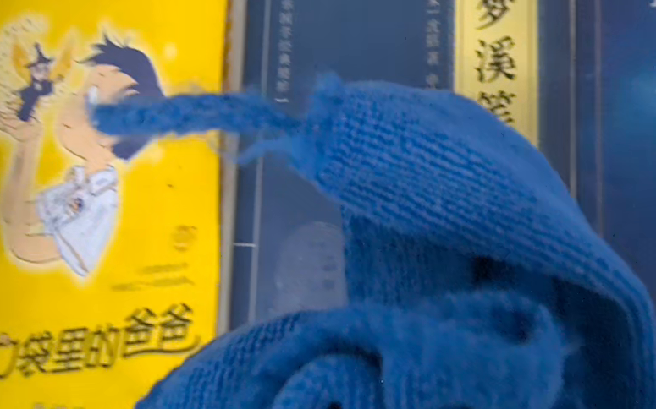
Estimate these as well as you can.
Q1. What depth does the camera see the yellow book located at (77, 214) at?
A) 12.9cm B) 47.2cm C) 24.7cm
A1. C)

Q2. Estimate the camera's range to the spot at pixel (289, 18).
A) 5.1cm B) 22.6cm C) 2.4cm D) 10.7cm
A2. B)

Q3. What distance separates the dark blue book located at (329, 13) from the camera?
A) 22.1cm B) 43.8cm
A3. A)

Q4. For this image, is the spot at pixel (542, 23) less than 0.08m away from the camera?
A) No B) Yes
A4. A)

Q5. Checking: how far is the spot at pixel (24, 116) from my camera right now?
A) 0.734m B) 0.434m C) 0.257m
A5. C)

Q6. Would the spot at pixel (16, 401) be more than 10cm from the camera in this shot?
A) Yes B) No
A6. A)

